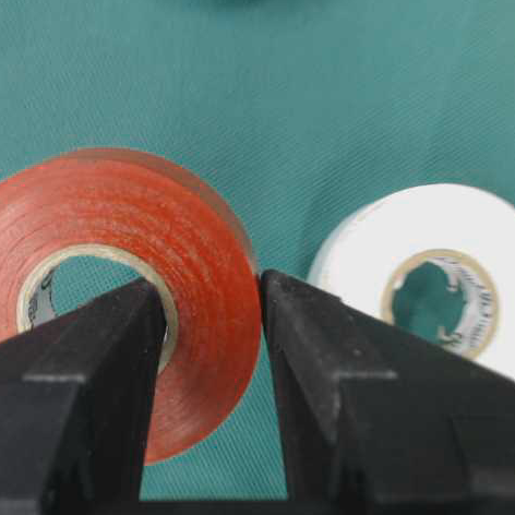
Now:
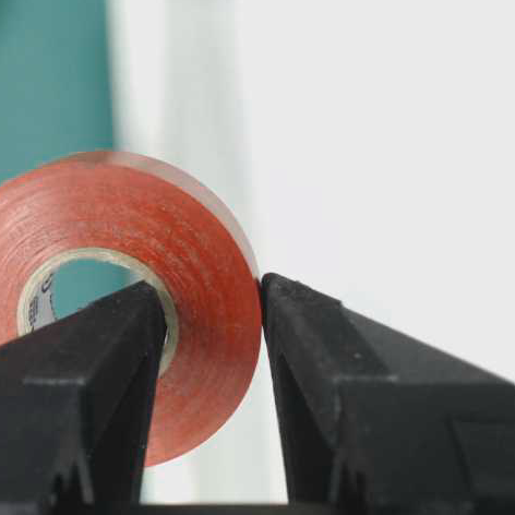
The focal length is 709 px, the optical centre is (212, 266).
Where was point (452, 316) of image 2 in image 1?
out of view
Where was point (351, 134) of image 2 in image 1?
out of view
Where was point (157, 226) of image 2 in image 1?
moved
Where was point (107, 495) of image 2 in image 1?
on the gripper
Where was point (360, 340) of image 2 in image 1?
on the gripper
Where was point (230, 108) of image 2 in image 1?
out of view
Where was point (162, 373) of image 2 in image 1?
moved
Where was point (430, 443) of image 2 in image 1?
on the gripper
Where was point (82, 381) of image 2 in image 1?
on the gripper
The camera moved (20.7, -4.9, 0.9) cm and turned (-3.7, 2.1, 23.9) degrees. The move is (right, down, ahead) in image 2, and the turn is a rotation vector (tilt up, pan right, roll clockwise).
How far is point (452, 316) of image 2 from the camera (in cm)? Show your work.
Same point in image 1: out of view, so can't triangulate
Depth ≈ 24.3 cm
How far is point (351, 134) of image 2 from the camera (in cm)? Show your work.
Same point in image 1: out of view, so can't triangulate
Depth ≈ 23.9 cm
